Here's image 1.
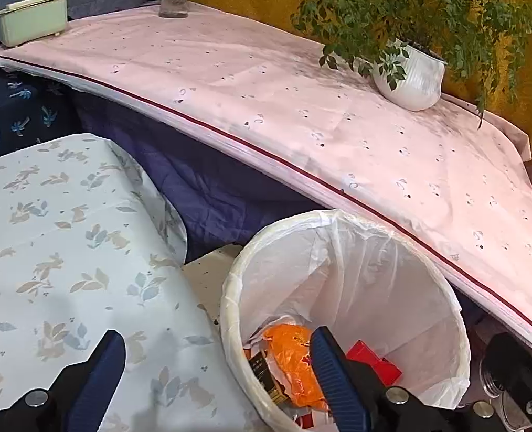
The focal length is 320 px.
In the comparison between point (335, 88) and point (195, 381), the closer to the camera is point (195, 381).
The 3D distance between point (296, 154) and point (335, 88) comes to 30.7 cm.
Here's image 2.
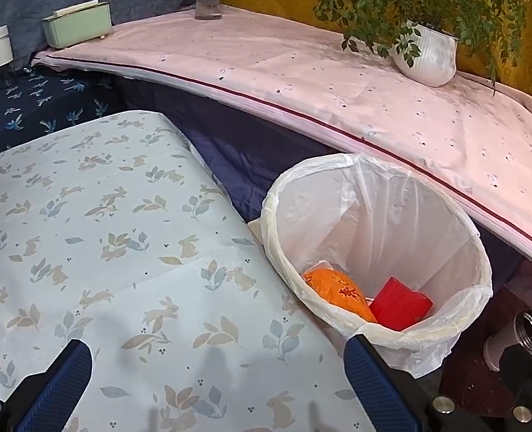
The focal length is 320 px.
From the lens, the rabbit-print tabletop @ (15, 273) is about 23.0 cm away.
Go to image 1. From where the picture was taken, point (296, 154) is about 37.2 cm away.
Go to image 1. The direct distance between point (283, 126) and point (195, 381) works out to 31.0 cm.
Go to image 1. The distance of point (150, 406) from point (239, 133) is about 31.3 cm.
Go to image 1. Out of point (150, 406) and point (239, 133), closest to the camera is point (150, 406).
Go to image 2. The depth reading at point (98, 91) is 70.5 cm.
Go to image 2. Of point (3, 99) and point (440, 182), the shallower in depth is point (440, 182).
